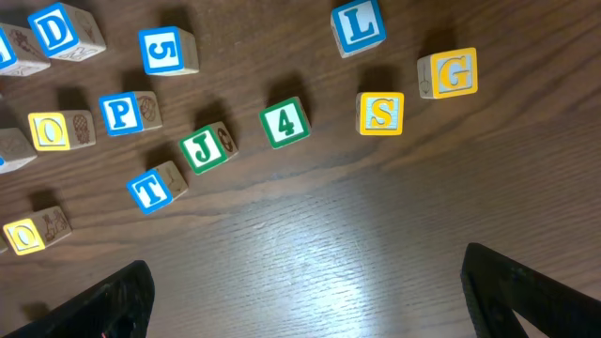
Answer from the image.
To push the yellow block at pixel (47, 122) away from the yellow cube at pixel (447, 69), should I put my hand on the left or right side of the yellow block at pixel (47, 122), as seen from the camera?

right

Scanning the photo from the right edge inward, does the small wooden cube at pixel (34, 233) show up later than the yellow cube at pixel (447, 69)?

yes

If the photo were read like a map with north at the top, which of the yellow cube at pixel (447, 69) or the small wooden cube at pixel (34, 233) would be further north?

the yellow cube

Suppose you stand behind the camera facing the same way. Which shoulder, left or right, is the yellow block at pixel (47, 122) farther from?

right

